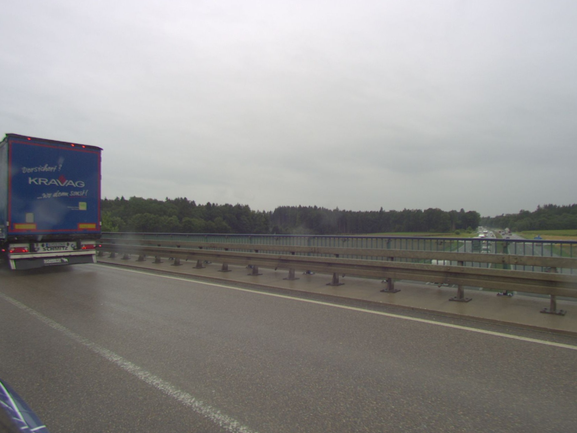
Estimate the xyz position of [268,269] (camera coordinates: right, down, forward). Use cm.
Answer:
(-59, 153, 1074)

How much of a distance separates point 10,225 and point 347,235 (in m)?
8.96

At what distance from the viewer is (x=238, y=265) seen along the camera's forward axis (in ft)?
37.7

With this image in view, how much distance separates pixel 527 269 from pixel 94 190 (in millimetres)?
11171

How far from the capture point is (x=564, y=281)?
5.09 metres

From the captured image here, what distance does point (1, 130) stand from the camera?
941 cm

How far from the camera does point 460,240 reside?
699 centimetres

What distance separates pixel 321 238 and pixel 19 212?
308 inches

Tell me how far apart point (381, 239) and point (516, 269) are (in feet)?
8.83

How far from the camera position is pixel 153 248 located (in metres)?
15.1

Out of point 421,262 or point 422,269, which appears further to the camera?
point 421,262

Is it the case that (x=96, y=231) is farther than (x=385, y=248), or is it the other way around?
(x=96, y=231)

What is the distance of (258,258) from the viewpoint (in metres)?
9.37

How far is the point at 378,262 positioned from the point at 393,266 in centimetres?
30

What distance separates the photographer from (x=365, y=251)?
295 inches

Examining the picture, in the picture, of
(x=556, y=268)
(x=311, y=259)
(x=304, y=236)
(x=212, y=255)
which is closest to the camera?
(x=556, y=268)

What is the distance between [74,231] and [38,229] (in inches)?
34.6

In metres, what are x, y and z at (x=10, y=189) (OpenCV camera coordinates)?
(-7.76, -0.73, 10.33)

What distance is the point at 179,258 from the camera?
1189cm

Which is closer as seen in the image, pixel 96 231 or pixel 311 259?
pixel 311 259

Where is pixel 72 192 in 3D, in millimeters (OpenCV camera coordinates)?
(-6216, -662, 10636)

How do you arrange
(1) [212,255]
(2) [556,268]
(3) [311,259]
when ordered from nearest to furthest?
(2) [556,268] < (3) [311,259] < (1) [212,255]

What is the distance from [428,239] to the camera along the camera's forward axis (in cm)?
741
